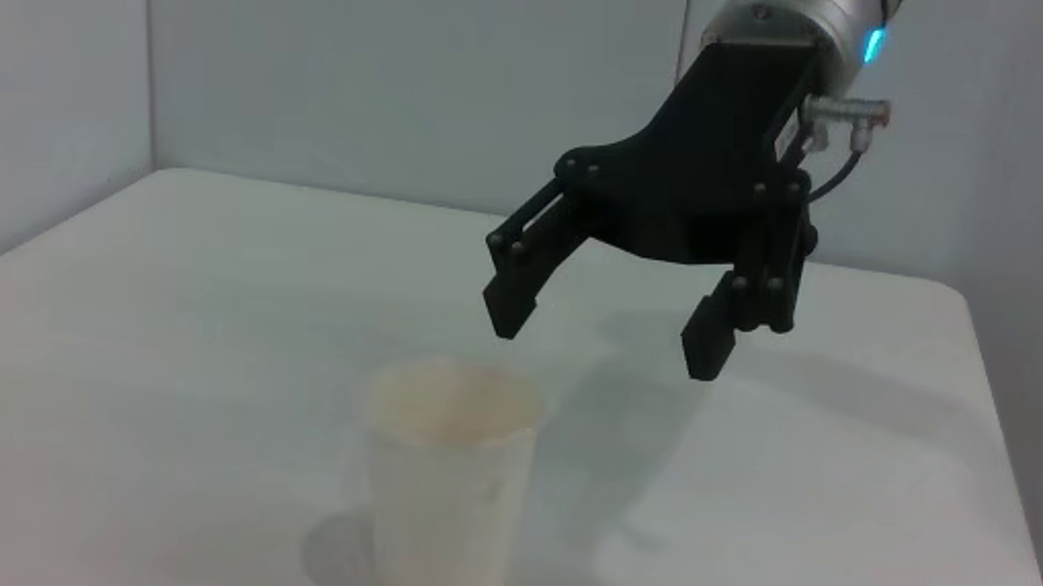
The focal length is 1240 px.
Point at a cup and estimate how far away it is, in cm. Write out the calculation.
Location: (443, 486)
Endpoints: (367, 474), (523, 497)
Size in the image = sqrt((523 - 367)^2 + (497 - 474)^2) = 158 px
True size ≈ 6.0 cm
Depth = focal length * true size / size in the image = 1240 * 6.0 / 158 = 47.1 cm
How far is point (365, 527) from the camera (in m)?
0.54
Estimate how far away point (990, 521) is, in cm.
58.0
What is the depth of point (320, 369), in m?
0.67
